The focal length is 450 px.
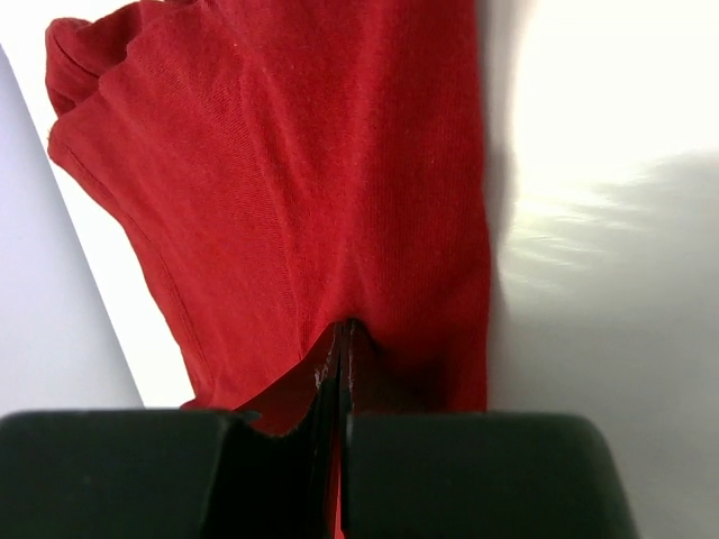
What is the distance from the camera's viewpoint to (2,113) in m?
0.544

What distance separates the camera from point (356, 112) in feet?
0.341

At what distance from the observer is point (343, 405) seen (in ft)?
0.270

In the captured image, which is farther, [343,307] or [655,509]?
[343,307]

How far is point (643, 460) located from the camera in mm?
88

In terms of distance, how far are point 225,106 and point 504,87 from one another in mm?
98

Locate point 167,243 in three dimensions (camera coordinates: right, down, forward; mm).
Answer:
(-99, -15, 226)

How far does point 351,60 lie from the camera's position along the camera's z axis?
102mm

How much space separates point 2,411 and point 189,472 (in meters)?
0.821

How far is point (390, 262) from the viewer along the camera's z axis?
108mm

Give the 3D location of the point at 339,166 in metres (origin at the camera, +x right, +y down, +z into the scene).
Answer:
(-0.006, -0.028, 0.117)

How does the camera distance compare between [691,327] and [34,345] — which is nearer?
[691,327]

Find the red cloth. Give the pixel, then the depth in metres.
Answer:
[292,168], 0.130 metres

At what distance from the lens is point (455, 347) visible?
0.372 ft

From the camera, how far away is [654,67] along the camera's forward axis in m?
0.064

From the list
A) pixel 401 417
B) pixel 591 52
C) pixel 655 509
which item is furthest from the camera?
pixel 655 509

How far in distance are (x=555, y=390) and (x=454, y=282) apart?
0.107 ft

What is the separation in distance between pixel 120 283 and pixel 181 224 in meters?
0.352
